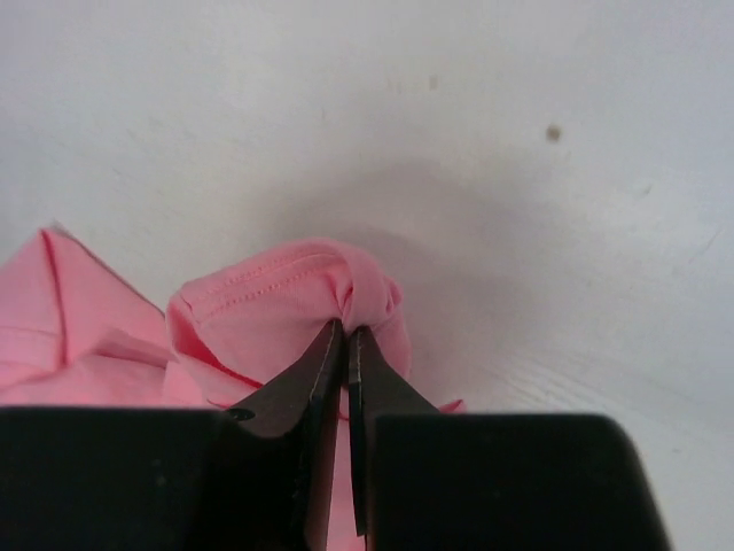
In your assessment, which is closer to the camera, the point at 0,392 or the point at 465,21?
the point at 465,21

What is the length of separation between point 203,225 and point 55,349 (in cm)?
13.5

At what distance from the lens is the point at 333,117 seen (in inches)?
8.18

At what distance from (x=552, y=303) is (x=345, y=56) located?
144 millimetres

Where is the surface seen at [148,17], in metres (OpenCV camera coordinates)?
(-0.110, -0.133, 0.224)

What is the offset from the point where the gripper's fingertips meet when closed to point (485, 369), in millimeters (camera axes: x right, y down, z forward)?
(62, 24, 61)

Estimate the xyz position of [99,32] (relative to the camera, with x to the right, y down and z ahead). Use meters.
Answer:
(-0.141, -0.131, 0.233)

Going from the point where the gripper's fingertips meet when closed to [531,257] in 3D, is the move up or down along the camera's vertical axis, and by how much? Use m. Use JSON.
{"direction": "up", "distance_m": 0.027}

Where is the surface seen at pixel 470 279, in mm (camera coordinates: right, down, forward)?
(47, -1, 204)

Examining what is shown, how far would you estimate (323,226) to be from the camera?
21.9 cm

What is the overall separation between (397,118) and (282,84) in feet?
0.19

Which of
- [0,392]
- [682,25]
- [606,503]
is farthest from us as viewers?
[0,392]

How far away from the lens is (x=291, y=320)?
0.16 meters

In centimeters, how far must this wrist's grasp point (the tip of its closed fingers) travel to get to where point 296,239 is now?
8.7

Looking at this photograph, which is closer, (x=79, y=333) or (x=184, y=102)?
(x=184, y=102)

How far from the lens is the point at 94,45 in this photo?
235mm

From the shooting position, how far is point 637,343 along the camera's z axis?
7.50 inches

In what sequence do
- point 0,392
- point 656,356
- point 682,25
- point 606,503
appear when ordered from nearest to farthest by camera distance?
point 606,503 → point 682,25 → point 656,356 → point 0,392

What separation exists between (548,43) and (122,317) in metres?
0.26

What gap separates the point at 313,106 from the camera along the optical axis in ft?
0.69

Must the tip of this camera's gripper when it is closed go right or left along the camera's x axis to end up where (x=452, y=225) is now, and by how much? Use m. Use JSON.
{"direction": "right", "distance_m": 0.045}

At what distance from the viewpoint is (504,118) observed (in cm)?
18.9

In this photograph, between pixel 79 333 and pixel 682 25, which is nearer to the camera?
pixel 682 25

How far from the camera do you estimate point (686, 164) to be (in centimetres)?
17.4

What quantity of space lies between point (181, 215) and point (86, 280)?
0.08 metres

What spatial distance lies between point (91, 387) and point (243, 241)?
0.448 feet

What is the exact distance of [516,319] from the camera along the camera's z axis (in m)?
0.20
